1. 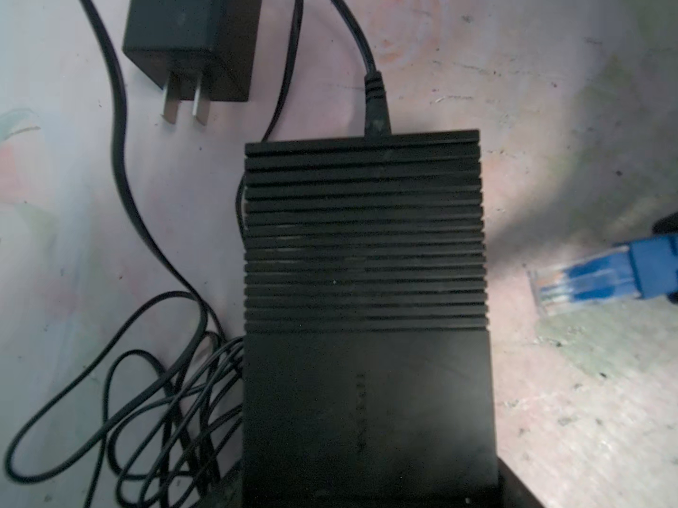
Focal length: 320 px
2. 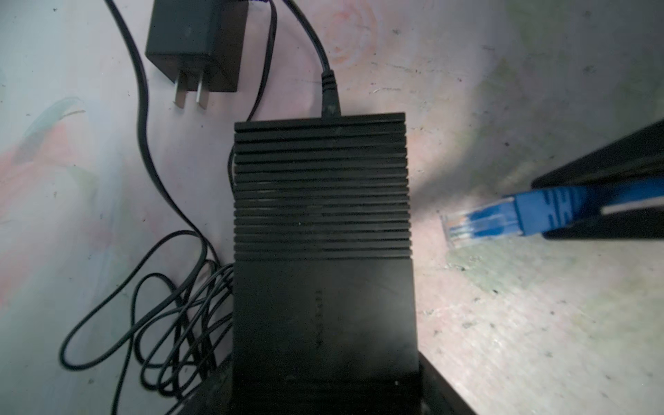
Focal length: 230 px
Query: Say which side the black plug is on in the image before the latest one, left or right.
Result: left
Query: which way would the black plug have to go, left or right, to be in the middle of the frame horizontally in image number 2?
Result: right
